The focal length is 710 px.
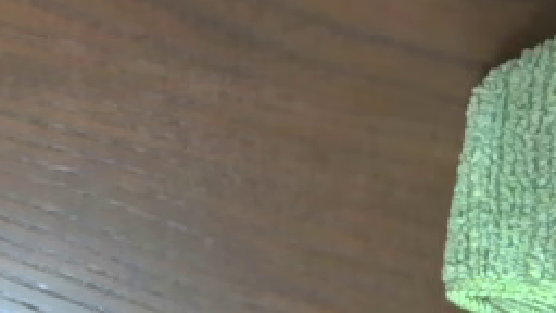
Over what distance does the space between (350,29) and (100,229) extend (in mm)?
101

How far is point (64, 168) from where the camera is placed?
22.7cm

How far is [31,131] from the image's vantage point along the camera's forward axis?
0.227 m

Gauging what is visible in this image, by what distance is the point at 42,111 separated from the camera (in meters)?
0.227

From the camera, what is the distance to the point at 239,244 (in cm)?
22.7

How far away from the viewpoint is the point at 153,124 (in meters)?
0.227

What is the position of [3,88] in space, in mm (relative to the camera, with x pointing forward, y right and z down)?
(227, -93, -23)

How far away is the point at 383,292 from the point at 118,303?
8.3 centimetres

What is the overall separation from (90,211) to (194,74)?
5.7 cm

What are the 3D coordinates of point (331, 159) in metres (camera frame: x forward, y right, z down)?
(0.227, 0.015, 0.001)

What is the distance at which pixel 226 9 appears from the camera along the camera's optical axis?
22.6cm

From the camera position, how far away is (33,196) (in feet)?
0.746

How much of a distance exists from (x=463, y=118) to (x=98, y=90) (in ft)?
0.367

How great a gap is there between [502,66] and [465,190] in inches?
1.41

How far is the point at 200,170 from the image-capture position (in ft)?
0.745

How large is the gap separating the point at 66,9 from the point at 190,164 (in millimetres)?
66

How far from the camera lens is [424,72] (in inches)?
8.89

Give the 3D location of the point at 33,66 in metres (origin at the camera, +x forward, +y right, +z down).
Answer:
(0.226, -0.082, -0.030)
